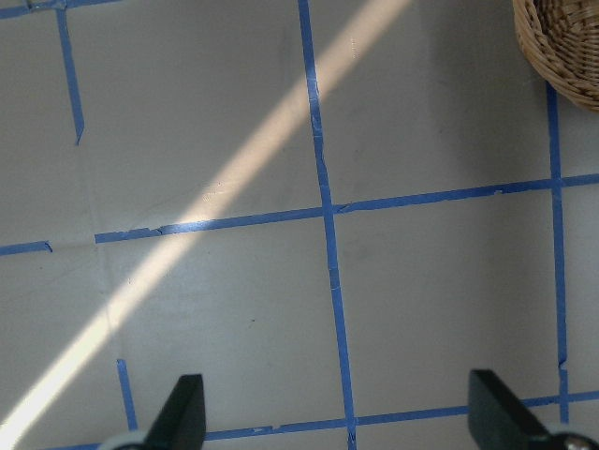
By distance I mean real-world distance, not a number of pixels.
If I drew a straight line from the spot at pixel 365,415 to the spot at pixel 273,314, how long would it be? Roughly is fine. 0.15 meters
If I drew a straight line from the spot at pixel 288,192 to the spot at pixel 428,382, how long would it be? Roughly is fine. 0.26 meters
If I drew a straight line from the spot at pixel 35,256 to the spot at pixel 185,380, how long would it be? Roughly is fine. 0.41 meters
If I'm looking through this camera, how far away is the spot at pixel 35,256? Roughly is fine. 0.47 meters
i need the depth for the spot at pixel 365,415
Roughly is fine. 0.48 meters
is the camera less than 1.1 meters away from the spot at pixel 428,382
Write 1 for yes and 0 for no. 1
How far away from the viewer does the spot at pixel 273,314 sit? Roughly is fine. 0.47 meters
